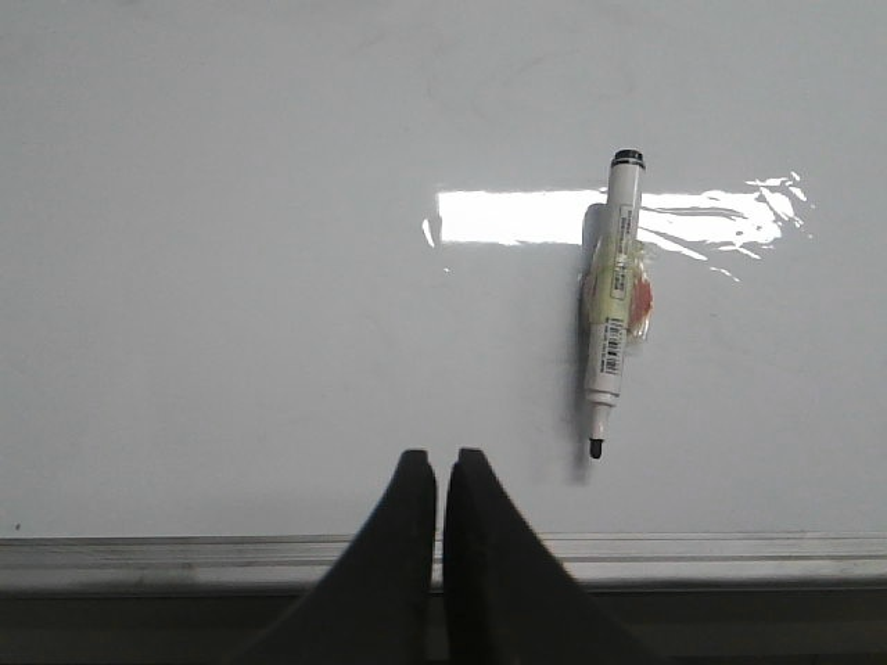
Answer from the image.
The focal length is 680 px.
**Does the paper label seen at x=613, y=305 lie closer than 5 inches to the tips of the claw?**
Nope.

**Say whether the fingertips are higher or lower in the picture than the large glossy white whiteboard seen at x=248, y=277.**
Lower.

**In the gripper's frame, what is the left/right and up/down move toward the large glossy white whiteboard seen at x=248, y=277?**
Left: 3.3 inches, down: 0.9 inches.

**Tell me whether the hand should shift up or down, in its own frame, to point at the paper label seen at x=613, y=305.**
Down.

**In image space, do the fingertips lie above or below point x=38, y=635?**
Above.

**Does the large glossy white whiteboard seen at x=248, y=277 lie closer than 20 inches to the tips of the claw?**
Yep.

